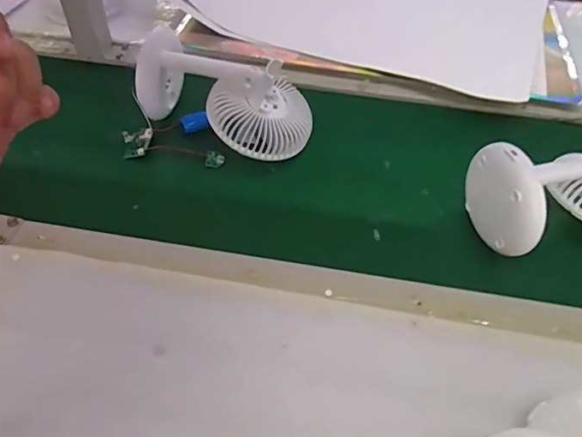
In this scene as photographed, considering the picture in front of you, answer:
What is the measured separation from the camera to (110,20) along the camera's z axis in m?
0.80

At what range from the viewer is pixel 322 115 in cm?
67.7

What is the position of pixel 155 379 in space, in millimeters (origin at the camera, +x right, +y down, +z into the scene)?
(-113, 134, 405)

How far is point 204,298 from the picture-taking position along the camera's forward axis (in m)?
0.46

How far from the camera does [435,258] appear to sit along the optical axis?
1.792 feet

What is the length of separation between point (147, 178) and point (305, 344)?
307 millimetres

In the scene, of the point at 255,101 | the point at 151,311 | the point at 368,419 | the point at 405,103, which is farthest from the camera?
the point at 405,103

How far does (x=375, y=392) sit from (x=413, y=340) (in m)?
0.06

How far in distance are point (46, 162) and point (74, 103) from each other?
12.3 cm

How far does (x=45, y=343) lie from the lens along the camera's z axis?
1.367ft

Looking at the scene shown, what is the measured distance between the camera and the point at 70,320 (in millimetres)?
434

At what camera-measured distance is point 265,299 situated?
45.5 cm

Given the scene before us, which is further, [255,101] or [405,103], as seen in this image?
[405,103]

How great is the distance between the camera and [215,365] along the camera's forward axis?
0.41 m

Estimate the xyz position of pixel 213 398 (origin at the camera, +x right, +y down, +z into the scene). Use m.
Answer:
(-0.063, 0.146, 0.397)

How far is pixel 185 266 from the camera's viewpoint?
48.5cm

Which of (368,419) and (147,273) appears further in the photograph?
(147,273)

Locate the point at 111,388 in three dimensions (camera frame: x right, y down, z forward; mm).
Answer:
(-147, 139, 396)

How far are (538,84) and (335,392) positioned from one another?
1.740 ft

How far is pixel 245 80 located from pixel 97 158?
0.705 feet

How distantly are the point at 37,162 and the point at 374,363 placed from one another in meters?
0.47

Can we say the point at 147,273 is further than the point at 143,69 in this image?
No

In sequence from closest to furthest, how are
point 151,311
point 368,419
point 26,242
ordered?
point 368,419
point 151,311
point 26,242
